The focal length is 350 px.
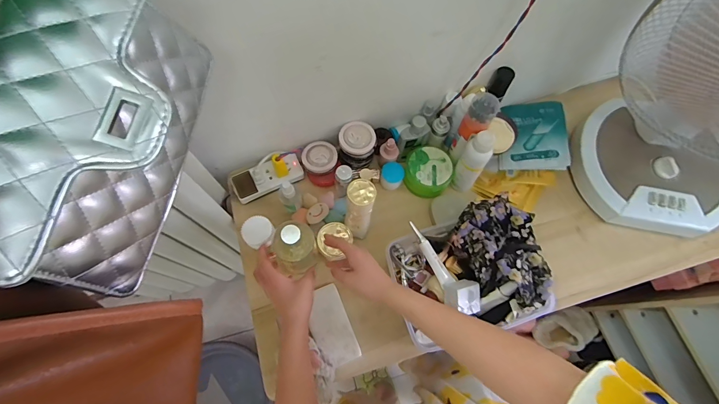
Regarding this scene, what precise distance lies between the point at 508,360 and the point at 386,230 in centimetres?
41.1

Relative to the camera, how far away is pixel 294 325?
1.491 feet

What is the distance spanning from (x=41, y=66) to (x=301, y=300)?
0.372 m

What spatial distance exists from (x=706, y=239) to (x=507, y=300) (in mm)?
474

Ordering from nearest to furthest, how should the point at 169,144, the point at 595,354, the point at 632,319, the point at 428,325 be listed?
the point at 169,144 → the point at 428,325 → the point at 632,319 → the point at 595,354

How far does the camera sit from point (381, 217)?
74.3cm

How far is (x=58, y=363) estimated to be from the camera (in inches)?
7.12

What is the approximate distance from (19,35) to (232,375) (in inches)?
53.07

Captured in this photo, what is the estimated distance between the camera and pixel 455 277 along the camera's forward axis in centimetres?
61.3

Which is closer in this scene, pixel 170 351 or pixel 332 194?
pixel 170 351

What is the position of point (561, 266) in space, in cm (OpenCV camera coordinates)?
(39.4, 12.6, 67.4)

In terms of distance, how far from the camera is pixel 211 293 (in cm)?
141.9

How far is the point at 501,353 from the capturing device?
1.203ft

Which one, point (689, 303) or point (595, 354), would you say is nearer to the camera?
point (689, 303)

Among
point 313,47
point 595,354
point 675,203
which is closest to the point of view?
point 313,47

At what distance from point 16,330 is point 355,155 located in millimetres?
571

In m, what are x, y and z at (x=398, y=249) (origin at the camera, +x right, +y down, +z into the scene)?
(0.069, 0.085, 0.613)

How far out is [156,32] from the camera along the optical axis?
0.829 feet

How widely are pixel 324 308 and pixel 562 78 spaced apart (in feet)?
2.343

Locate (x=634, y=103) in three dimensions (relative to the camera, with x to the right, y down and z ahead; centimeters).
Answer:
(46.3, -16.4, 58.4)

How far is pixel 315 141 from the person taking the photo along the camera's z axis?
2.421 feet

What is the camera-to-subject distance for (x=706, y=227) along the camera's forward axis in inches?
26.82

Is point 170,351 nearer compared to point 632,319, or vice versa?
point 170,351
